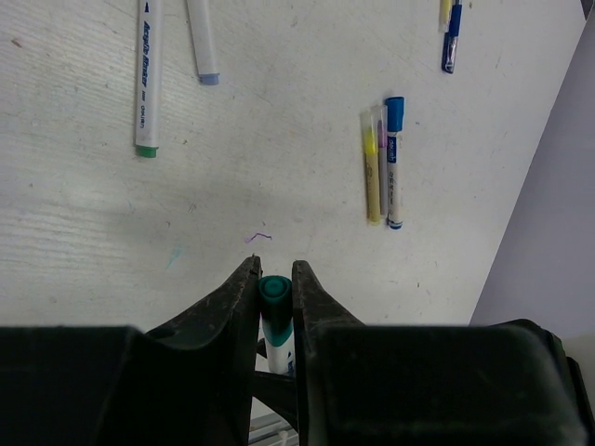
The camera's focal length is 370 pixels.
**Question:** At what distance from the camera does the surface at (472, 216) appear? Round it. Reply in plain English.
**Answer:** The camera is 22 inches from the surface at (472, 216).

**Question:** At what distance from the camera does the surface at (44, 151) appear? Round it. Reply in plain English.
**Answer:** The camera is 7 inches from the surface at (44, 151).

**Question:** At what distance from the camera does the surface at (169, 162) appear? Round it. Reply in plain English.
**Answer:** The camera is 9 inches from the surface at (169, 162).

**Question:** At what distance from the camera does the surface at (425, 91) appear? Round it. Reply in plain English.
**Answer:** The camera is 15 inches from the surface at (425, 91).

